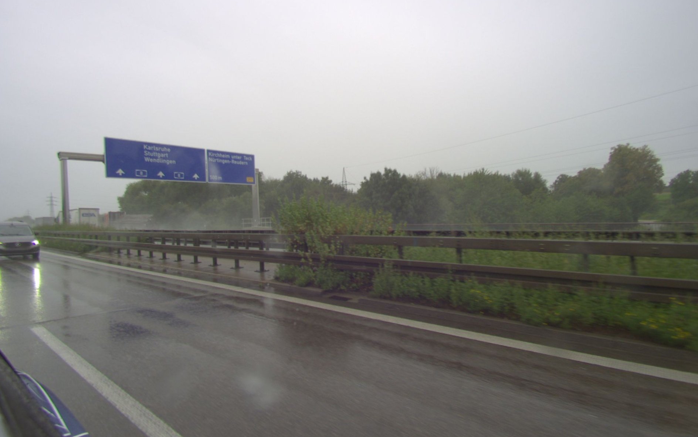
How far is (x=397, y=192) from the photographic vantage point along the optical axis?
51.2 m

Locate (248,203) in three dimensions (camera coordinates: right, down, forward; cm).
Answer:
(-1955, -284, 7183)

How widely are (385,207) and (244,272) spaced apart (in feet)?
14.4

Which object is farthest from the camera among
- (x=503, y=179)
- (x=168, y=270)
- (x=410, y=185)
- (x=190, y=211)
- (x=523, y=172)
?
(x=523, y=172)

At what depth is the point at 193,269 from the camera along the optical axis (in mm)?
11598

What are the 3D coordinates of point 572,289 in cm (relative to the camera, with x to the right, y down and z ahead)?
(310, 95, 515)

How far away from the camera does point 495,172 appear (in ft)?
162

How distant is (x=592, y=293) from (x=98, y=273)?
13154mm

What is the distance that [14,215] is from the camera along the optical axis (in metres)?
3.04

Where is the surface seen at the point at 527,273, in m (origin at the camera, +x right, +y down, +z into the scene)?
(2.71, 0.82, 5.63)

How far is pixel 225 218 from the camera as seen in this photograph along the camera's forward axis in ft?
225

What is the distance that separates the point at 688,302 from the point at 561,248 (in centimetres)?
149

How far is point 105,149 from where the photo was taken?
34.3 meters

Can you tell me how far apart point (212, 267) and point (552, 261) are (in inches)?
380

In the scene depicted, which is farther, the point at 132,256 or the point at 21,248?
the point at 21,248

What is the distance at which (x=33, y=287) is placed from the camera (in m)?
9.04

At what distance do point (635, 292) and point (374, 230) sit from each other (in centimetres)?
613

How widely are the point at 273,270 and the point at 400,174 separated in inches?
1725

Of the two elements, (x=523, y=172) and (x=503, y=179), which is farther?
(x=523, y=172)

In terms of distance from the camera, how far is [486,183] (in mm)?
48345

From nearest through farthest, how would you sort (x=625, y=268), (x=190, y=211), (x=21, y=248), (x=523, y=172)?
1. (x=625, y=268)
2. (x=21, y=248)
3. (x=190, y=211)
4. (x=523, y=172)

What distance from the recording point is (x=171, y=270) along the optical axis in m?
12.2

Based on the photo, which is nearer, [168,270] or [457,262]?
[457,262]
